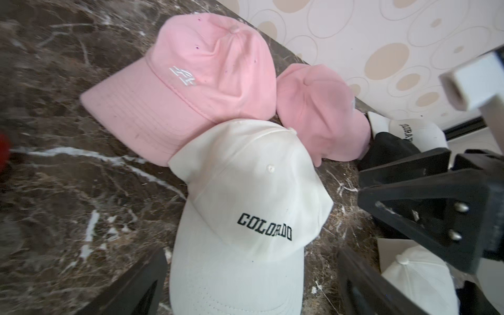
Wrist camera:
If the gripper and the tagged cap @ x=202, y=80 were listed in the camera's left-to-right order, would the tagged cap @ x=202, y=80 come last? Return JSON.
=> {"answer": "no"}
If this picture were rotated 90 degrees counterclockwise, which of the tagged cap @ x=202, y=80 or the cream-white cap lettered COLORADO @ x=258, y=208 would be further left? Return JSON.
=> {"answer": "the tagged cap"}
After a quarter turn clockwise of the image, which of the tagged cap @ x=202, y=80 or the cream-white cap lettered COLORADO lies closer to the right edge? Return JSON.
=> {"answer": "the tagged cap"}
